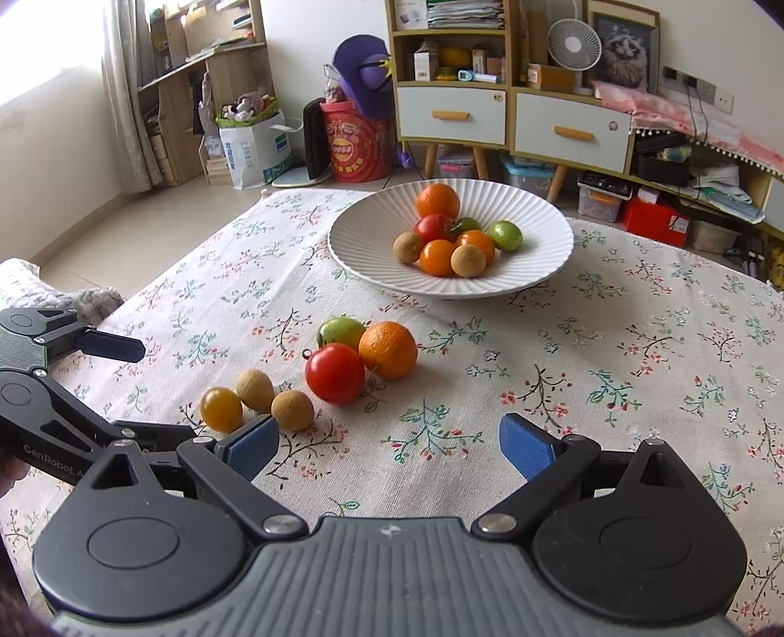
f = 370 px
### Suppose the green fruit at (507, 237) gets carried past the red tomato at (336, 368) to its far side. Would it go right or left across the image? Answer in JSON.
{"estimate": "left"}

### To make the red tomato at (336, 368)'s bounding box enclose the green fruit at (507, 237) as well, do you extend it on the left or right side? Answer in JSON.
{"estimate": "right"}

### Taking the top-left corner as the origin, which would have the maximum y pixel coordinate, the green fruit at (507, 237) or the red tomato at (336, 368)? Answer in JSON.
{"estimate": "the red tomato"}

